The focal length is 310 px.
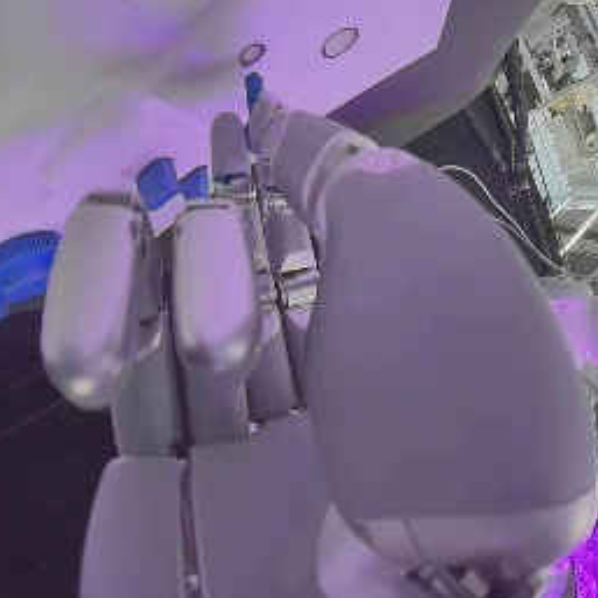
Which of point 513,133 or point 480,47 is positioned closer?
point 480,47

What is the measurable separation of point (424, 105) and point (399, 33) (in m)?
0.247

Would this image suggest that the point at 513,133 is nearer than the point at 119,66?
No

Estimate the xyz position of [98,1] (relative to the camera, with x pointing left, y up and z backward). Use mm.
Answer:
(63, 64, -66)

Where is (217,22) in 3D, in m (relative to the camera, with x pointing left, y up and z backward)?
(0.033, 0.079, -0.096)

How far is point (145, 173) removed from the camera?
162 mm

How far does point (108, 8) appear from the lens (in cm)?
7.0

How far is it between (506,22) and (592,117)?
3528 mm

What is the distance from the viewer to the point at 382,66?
20.1 cm

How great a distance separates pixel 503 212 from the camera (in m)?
0.570

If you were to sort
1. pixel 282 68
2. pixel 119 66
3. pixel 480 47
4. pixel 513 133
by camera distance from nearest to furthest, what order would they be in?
pixel 119 66 < pixel 282 68 < pixel 480 47 < pixel 513 133

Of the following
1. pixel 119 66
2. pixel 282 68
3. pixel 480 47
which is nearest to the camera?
pixel 119 66

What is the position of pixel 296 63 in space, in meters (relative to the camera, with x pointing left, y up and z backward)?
(0.004, 0.098, -0.146)

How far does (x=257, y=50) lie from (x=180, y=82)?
36mm

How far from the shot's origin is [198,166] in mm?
198

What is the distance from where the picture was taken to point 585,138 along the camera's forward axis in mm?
2134

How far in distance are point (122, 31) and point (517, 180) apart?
744 mm

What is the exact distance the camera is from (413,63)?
22.4 cm

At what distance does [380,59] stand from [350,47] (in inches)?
1.94

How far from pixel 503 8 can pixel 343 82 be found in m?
0.169

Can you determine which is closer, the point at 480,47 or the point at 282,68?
the point at 282,68

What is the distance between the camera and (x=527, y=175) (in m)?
0.556

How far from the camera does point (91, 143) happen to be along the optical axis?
122 millimetres
